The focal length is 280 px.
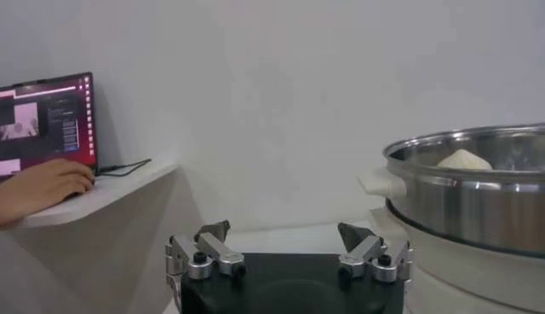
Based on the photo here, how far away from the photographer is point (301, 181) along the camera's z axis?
69.3 centimetres

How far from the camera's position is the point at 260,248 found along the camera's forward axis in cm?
63.2

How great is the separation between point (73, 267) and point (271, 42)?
0.849 meters

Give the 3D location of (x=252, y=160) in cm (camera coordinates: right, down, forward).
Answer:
(-5.3, 0.7, 70.0)

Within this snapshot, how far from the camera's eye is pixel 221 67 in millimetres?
673

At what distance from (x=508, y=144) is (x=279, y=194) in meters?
0.460

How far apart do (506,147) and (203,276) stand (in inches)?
19.40

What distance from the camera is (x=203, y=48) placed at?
2.204ft

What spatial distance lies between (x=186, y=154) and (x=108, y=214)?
29.3 centimetres

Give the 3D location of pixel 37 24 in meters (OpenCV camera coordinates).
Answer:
(-0.609, -0.344, 0.716)

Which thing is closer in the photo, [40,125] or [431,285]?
[431,285]

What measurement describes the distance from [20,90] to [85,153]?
256 mm

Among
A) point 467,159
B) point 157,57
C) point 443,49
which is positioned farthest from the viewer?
point 157,57

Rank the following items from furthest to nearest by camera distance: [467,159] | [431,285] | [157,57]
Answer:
1. [157,57]
2. [467,159]
3. [431,285]

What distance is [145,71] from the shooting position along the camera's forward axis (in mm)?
698

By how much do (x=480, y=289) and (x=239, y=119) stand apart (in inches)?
21.78

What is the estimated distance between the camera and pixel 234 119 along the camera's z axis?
689 millimetres

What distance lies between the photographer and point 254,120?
2.243 ft

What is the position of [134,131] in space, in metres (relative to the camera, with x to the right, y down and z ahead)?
(-0.364, -0.068, 0.727)

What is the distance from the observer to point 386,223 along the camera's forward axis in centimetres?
35.9

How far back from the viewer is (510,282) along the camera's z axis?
0.245m

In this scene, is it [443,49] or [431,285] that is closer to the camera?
[431,285]

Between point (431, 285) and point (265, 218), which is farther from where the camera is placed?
point (265, 218)
